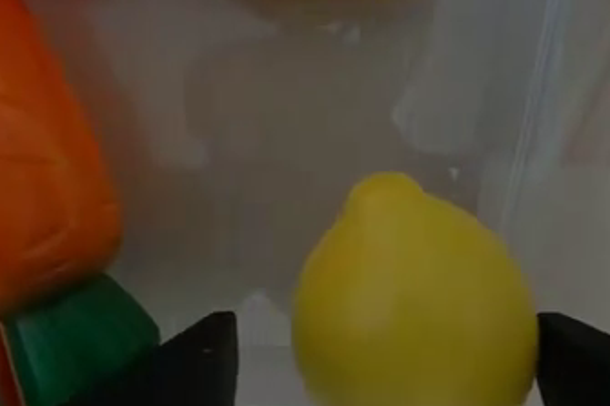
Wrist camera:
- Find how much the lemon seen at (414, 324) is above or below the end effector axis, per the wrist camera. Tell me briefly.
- It's 1.0 cm up.
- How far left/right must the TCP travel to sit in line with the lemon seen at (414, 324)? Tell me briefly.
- About 0.3 cm right, I think.
